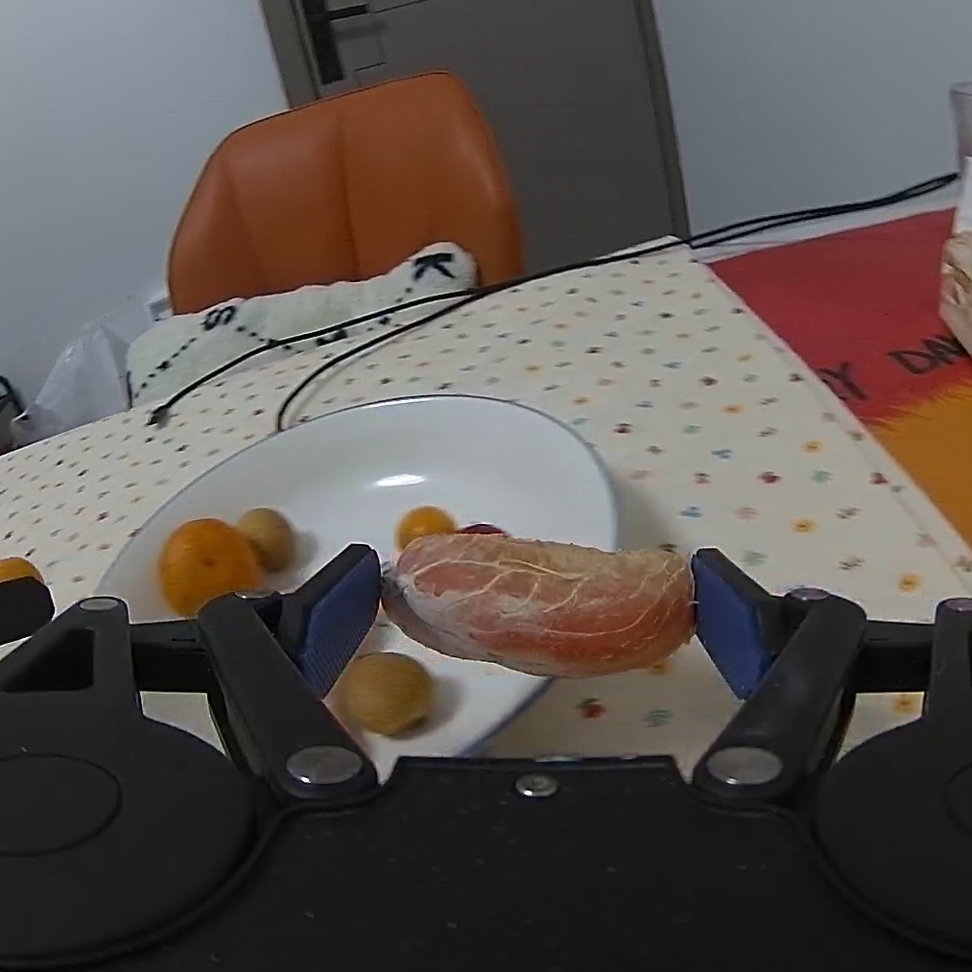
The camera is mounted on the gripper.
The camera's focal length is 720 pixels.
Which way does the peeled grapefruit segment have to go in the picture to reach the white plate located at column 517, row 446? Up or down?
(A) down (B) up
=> B
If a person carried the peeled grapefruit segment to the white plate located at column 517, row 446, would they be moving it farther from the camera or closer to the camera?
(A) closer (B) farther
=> B
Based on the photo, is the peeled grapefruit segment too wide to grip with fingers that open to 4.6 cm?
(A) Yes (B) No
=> B
